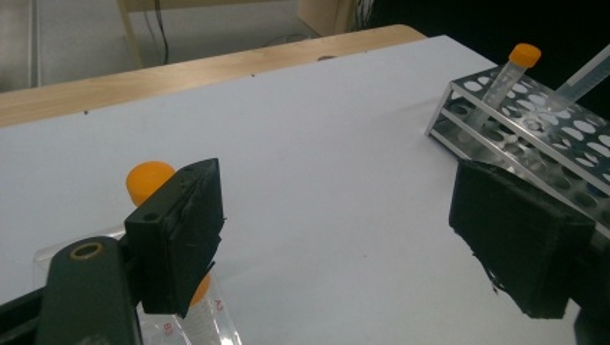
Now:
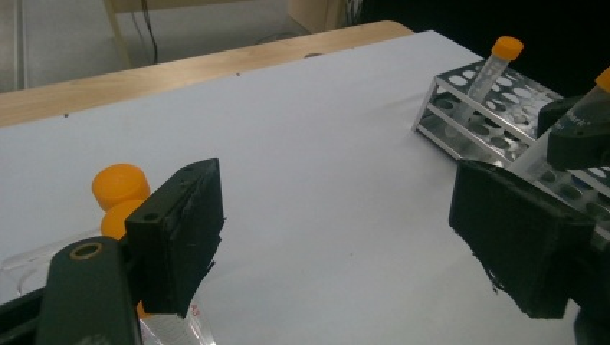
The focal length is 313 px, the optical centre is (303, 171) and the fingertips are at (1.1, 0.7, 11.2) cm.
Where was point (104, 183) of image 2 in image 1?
[137, 179]
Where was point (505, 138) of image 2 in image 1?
[519, 145]
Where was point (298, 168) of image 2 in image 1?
[310, 169]
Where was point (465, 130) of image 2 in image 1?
[479, 135]
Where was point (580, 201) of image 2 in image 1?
[595, 210]
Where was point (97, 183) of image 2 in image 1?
[130, 178]
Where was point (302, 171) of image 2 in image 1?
[315, 172]
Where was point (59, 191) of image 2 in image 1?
[81, 186]
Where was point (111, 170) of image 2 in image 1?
[145, 166]
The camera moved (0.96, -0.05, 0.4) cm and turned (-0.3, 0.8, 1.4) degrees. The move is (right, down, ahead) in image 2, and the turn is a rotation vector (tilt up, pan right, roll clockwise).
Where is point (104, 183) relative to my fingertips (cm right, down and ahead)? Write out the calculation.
Same point in image 1: (137, 179)
Lens distortion: small
With the camera's turn undone = (137, 179) rotated by (0.3, -0.8, -1.4) degrees = (132, 182)
Shift in x = 132 - 104 = 28 px
Pixels from centre = 132 - 303 = -171 px
Depth = (focal length * move right - pixels from centre * move ahead) / shift = (313 * 0.96 - (-171) * 0.4) / 28 = (300.48 - (-68.4)) / 28 = 368.88 / 28 = 13.2 cm
Right of the camera = (x - centre x) * depth / focal length = (104 - 303) * 13.2 / 313 = -8.4 cm
Down from the camera = (y - centre y) * depth / focal length = (183 - 171) * 13.2 / 313 = 0.5 cm
From the fingertips = (right, down, depth) - fingertips = (-8.4, 0.5, 13.2) - (1.1, 0.7, 11.2) = (-9.5, -0.2, 2.0) cm
Is that point where the fingertips would close? no
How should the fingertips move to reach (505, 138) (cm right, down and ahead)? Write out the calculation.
Same point in image 1: (519, 145)
Lens distortion: small
With the camera's turn undone = (519, 145) rotated by (0.3, -0.8, -1.4) degrees = (512, 138)
Shift in x = 512 - 505 = 7 px, too small to triangulate
Estimated depth ≈ 29.9 cm
Right of the camera ≈ 19.5 cm
Down from the camera ≈ -3.2 cm
From the fingertips = (right, down, depth) - fingertips = (19.5, -3.2, 29.9) - (1.1, 0.7, 11.2) = (18.4, -3.9, 18.7) cm
Is that point where the fingertips would close? no
